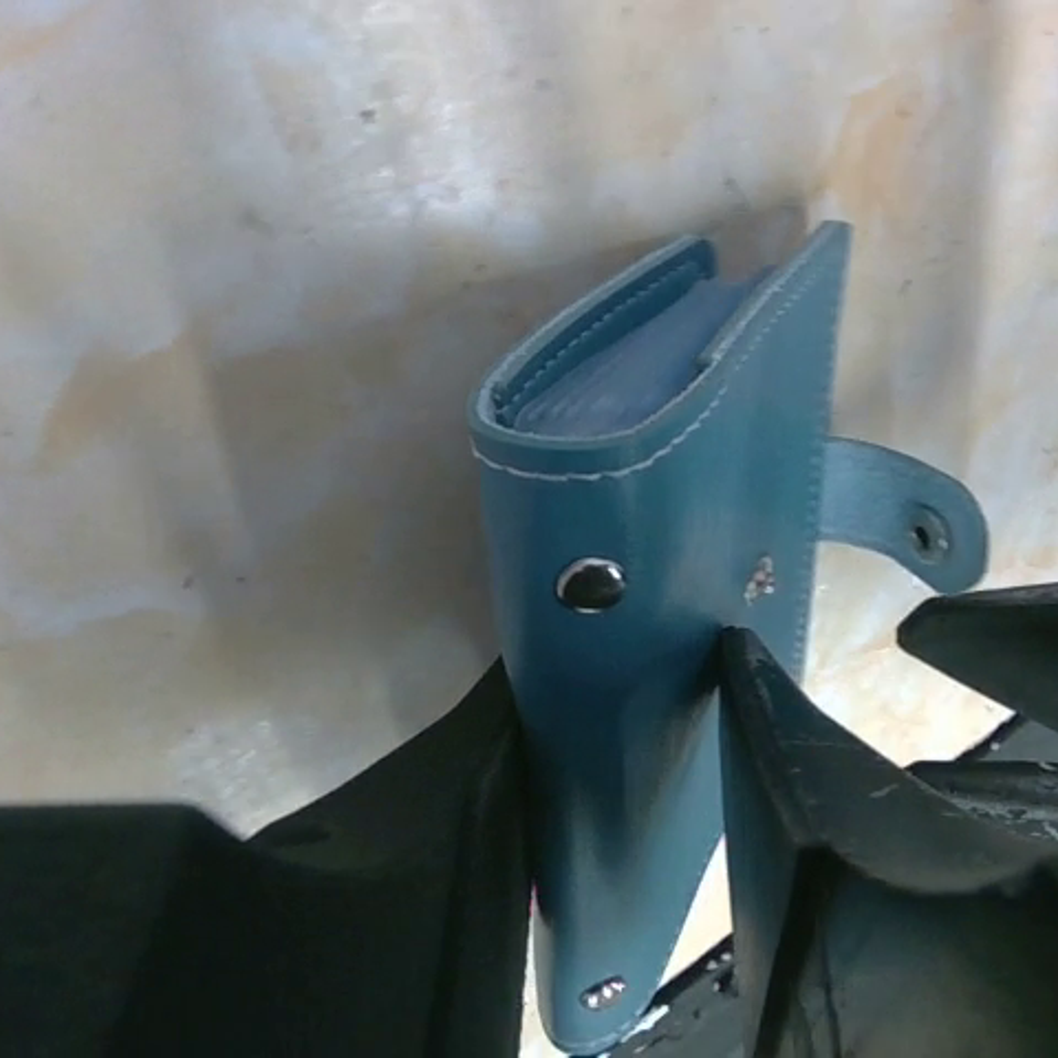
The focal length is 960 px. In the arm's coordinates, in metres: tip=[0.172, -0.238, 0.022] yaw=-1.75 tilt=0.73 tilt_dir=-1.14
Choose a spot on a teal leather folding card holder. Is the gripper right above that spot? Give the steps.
Teal leather folding card holder: pixel (671, 479)
Where the gripper would land: (587, 613)
Gap right in the image ≈ -0.017 m (measured in the arm's xy plane; from this camera angle, the point appears right of the landing spot)
Gap up in the image ≈ 0.046 m
Image right, in the arm's axes = (cos(yaw), sin(yaw)) = (cos(-1.75), sin(-1.75)) = (-0.178, -0.984)
Image up, in the arm's axes = (-sin(yaw), cos(yaw)) = (0.984, -0.178)
Move = gap right × image right + gap up × image up = -0.017 × (-0.178, -0.984) + 0.046 × (0.984, -0.178) = (0.048, 0.009) m
New position = tip + move = (0.172, -0.238) + (0.048, 0.009) = (0.220, -0.229) m
Length of the move = √(0.048² + 0.009²) = 0.049 m
Lined up (within 0.02 m)? 0.049 ≥ 0.02, so no
